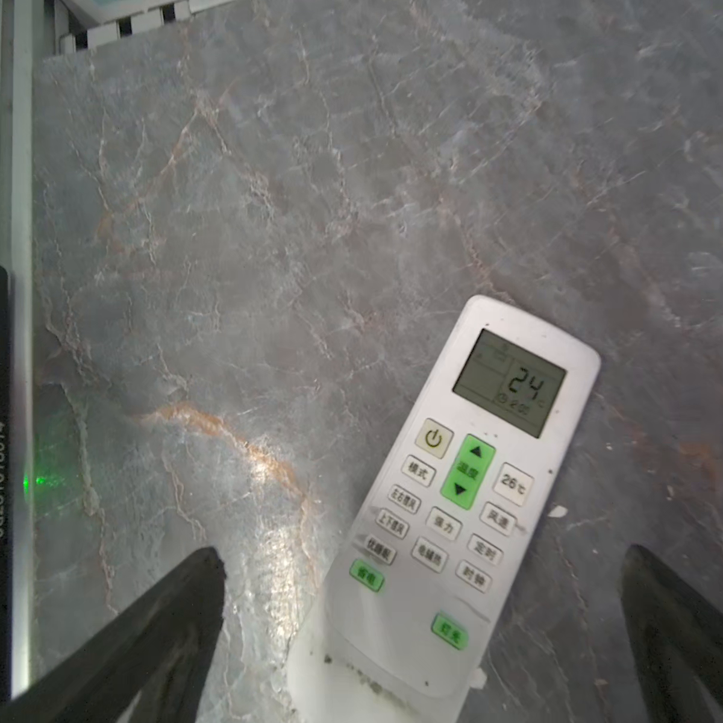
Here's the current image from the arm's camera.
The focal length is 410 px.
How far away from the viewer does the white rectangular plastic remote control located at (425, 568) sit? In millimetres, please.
From where the picture was taken, the white rectangular plastic remote control located at (425, 568) is about 138mm away.

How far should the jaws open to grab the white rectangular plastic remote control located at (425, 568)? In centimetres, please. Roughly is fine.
The span of the white rectangular plastic remote control located at (425, 568) from edge to edge is 6cm.

